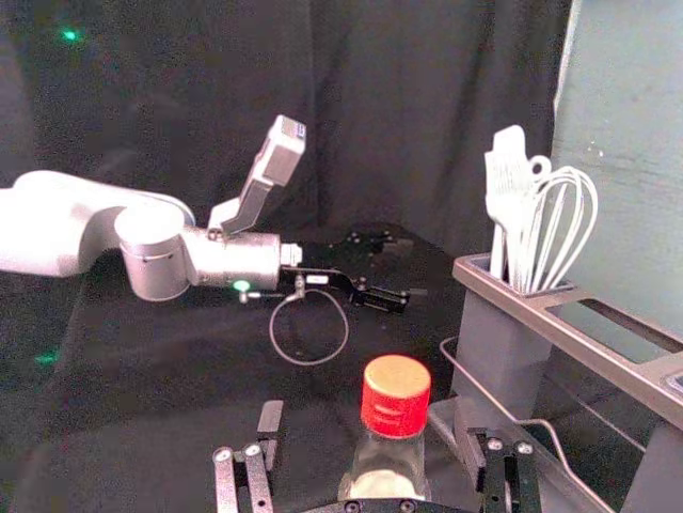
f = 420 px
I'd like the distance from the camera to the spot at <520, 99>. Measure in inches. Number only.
32.8

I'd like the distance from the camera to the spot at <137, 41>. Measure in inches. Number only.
25.9

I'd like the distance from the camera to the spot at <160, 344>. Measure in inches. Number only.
19.3

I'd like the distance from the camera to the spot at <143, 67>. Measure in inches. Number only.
26.6

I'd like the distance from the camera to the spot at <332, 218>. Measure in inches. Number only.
35.4

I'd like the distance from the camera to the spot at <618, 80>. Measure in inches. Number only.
28.9

